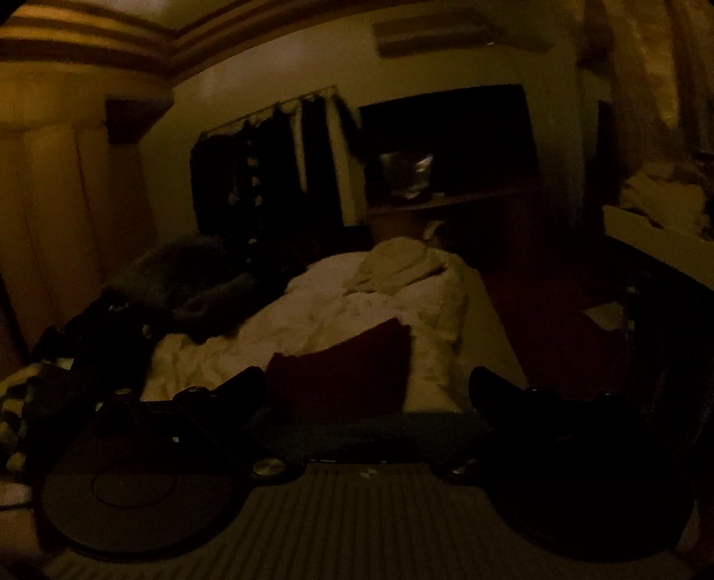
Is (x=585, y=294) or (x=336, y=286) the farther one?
(x=585, y=294)

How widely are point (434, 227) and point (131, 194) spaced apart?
2.414 m

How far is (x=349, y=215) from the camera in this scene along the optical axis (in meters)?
2.026

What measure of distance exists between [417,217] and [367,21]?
1.543m

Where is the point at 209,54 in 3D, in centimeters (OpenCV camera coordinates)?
(-130.0, -198.0, 201.8)

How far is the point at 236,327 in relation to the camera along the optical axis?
0.901 metres

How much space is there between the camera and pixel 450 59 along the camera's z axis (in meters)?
1.830

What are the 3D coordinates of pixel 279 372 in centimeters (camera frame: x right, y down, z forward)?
(-15.8, 14.3, 57.9)

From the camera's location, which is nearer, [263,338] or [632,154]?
[263,338]

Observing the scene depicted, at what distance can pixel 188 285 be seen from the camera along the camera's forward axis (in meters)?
0.879

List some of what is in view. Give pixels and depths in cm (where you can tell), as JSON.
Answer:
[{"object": "pale bedding", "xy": [357, 312], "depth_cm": 77.8}, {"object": "bed", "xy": [500, 339], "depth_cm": 74.7}, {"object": "dark bluish cloth", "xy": [366, 428]}, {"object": "dark red cloth", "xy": [348, 366], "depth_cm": 52.4}]

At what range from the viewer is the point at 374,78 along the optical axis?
1955mm

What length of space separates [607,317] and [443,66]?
186.6 centimetres

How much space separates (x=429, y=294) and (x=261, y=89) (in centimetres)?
220.7

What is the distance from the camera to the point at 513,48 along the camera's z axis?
1.696 metres

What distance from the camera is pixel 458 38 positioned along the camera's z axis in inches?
68.94

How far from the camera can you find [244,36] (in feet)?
6.302

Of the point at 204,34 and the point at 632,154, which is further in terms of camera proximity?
the point at 204,34
